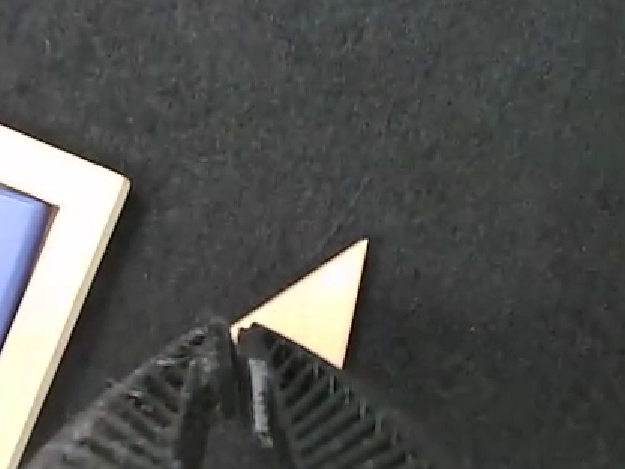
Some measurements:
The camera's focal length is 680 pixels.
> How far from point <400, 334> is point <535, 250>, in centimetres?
Going straight from point <535, 250> to point <400, 334> covers 3.6 cm.
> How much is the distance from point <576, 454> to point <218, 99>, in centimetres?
A straight line from point <576, 454> to point <218, 99> would be 11.4 cm long.
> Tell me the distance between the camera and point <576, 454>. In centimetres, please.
The camera sees point <576, 454> at a depth of 15.6 cm.
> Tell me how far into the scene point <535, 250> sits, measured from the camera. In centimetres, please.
Judging by eye, point <535, 250> is 15.7 cm from the camera.
